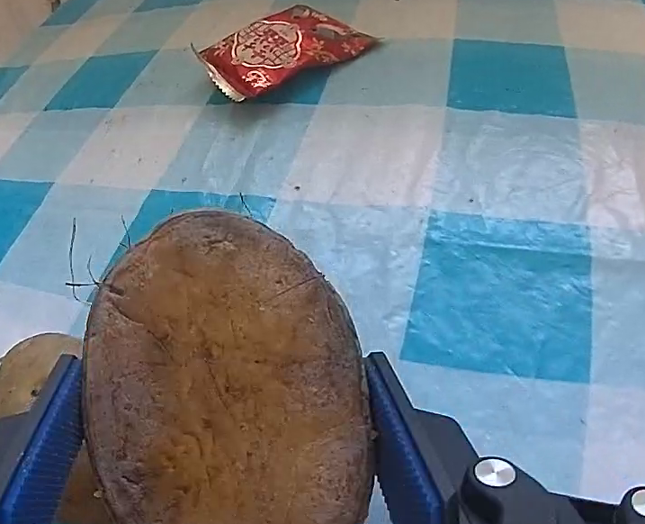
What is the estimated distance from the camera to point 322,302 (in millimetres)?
118

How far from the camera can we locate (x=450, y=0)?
27.6cm

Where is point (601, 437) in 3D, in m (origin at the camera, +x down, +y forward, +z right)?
(0.046, 0.128, 0.075)

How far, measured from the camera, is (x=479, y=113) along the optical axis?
0.21 meters

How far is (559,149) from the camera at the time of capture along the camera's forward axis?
0.634 ft

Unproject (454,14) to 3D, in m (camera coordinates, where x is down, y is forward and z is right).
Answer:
(-0.127, 0.265, 0.073)

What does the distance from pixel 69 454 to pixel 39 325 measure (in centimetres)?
10.0

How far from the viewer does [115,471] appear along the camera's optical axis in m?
0.10

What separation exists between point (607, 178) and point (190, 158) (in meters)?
0.17

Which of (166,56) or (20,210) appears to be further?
(166,56)

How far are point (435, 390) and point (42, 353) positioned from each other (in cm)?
11.4

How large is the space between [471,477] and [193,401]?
5.5cm

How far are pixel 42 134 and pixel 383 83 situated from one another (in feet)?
0.59

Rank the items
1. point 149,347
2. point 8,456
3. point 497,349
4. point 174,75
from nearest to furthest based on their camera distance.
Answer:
point 8,456 → point 149,347 → point 497,349 → point 174,75

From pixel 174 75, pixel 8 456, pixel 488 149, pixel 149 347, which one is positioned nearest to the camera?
pixel 8 456

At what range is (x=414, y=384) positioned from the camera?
0.15 metres

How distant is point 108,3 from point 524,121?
32.8 centimetres

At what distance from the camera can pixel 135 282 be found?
0.381ft

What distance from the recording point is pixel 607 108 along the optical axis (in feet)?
0.67

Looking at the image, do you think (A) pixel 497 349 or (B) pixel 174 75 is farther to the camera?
(B) pixel 174 75

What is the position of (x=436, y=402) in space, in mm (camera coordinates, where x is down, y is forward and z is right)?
(38, 144, 31)

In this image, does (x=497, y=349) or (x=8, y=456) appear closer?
(x=8, y=456)

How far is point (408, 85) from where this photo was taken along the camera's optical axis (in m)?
0.23
